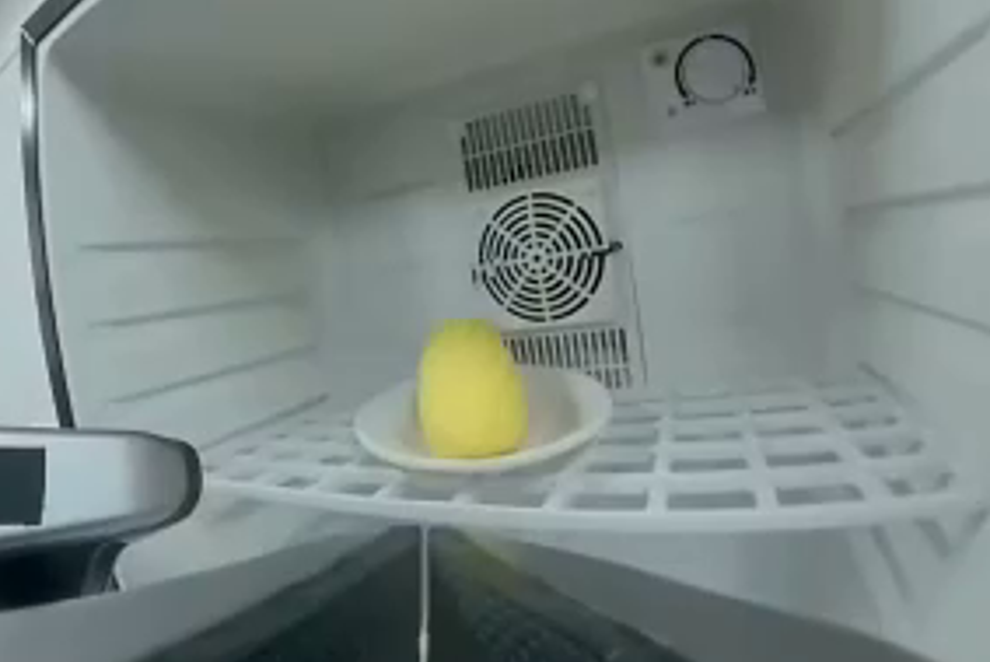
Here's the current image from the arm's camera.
- breadth of the fan grille at [540, 253]: 79 millimetres.
- camera depth of the fan grille at [540, 253]: 322 millimetres.
